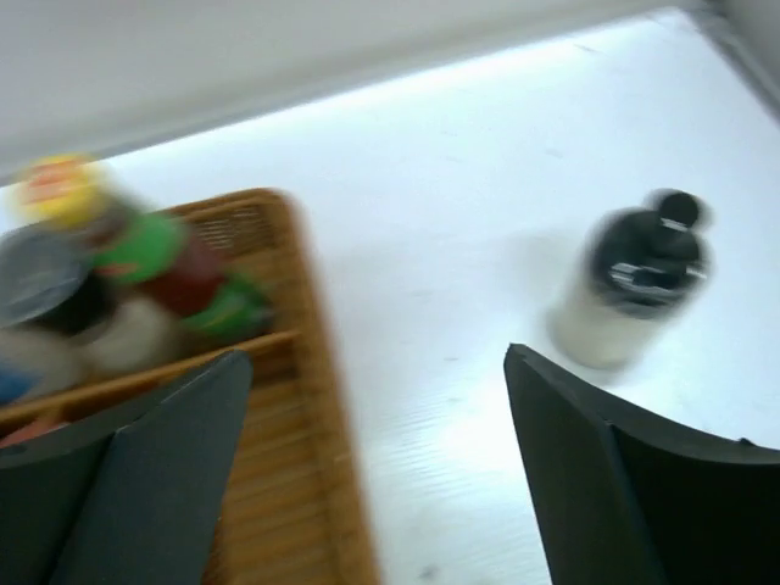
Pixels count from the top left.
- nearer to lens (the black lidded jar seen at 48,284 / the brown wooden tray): the black lidded jar
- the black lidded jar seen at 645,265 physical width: 2 inches
